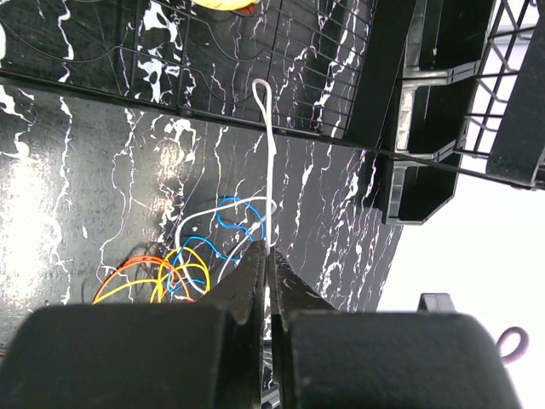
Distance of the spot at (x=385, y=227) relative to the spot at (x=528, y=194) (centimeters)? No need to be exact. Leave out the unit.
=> 27
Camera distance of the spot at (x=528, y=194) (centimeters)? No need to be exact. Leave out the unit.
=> 63
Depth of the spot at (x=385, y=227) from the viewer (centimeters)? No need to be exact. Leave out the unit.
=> 66
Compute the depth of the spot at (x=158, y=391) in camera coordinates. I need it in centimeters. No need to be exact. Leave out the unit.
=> 3
